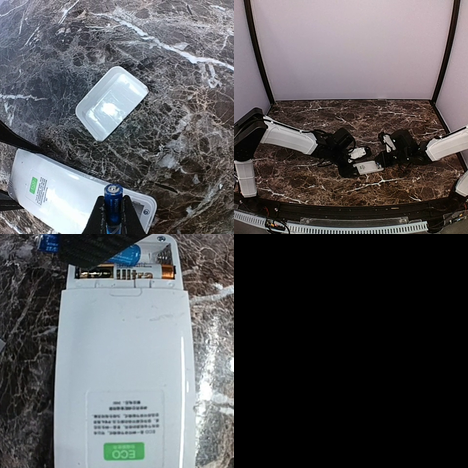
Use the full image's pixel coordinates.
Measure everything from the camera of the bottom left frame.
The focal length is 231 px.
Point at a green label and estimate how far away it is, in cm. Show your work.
Position in the image: (123, 451)
Edges: (103, 451), (144, 451)
Span in pixels = 144 − 103 = 41 px
True span ≈ 1.5 cm
Distance = focal length × true span / span in pixels = 231 × 1.5 / 41 = 8.5 cm
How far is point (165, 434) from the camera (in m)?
0.082
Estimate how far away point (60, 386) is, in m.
0.085
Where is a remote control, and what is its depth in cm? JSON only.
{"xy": [121, 399], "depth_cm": 8.4}
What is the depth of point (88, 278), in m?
0.094
